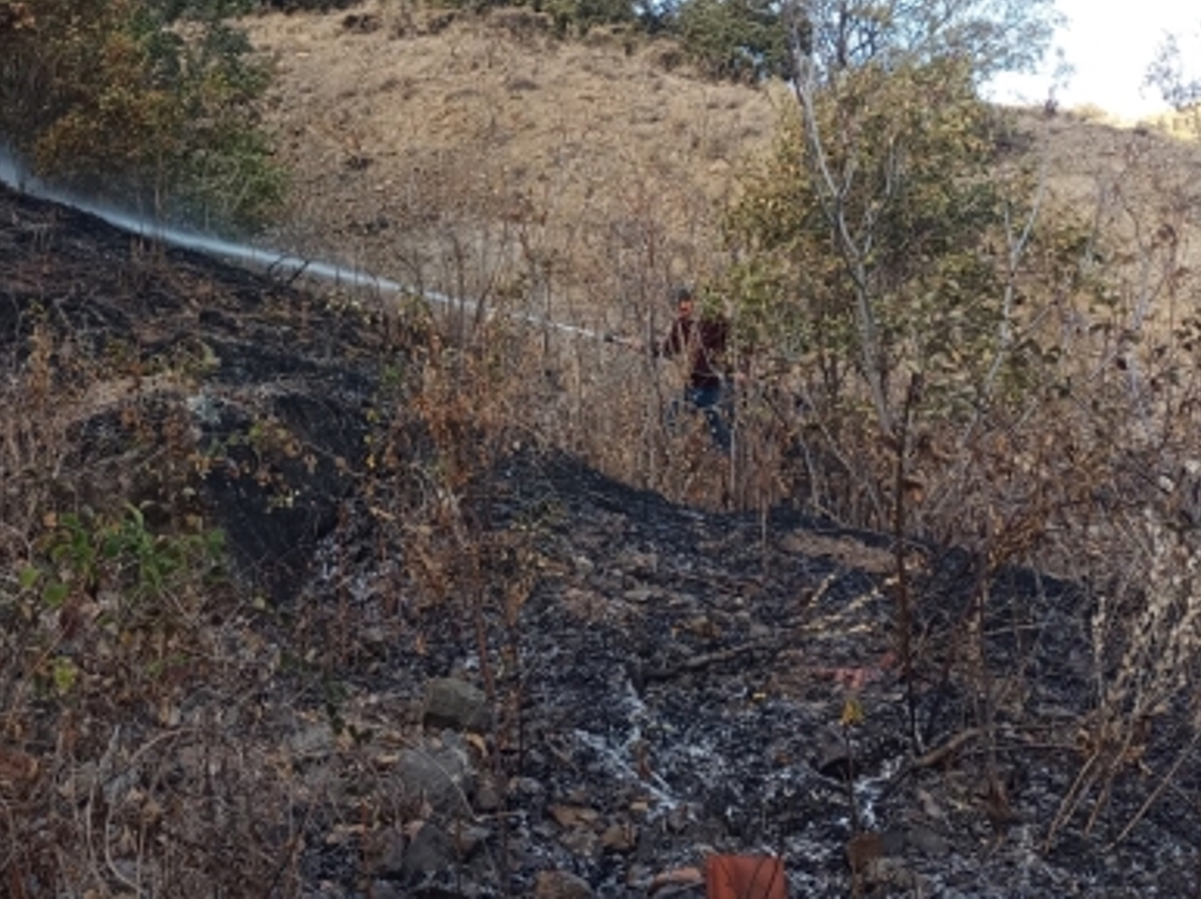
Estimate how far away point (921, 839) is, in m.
3.75
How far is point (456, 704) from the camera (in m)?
4.23
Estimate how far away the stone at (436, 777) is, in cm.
383.4
